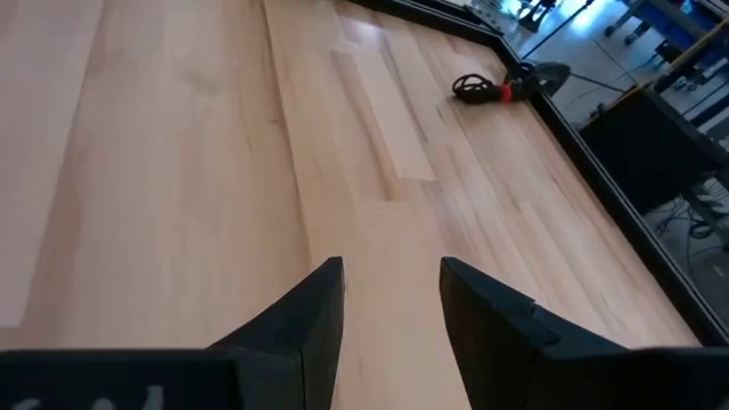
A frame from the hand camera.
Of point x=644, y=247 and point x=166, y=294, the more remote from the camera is point x=644, y=247.
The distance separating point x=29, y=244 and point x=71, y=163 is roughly 5.5 centimetres.
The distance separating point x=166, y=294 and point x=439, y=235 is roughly 19.6 centimetres.
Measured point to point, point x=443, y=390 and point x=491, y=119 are 34.0 centimetres apart.
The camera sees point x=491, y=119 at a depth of 45.3 centimetres.
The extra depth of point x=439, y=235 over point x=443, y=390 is 7.8 centimetres.
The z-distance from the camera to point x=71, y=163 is 20.9 centimetres.
